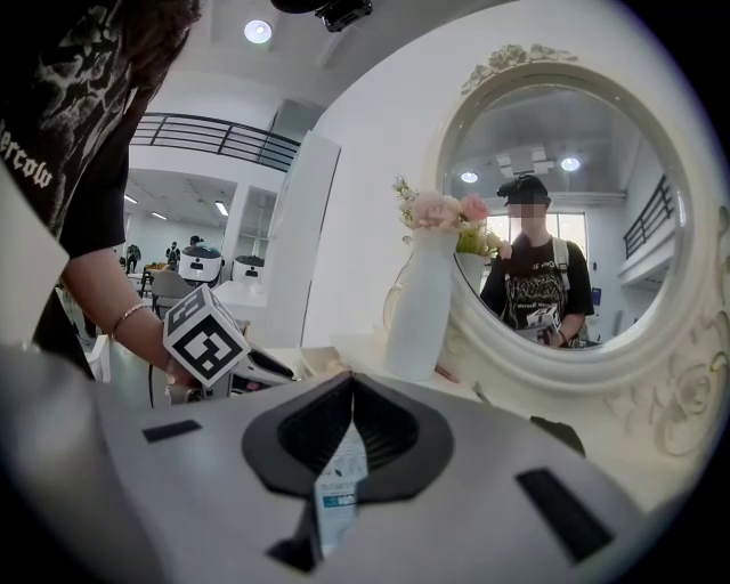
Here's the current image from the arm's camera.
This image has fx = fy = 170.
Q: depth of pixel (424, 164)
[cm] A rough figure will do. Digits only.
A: 34
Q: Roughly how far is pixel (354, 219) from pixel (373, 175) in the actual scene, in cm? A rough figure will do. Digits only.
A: 19
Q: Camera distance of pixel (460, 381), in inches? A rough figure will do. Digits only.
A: 10
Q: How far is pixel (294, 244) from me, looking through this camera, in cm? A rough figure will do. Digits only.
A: 93
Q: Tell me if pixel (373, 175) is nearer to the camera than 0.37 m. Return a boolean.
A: false
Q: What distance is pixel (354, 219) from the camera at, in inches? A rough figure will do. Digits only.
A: 27
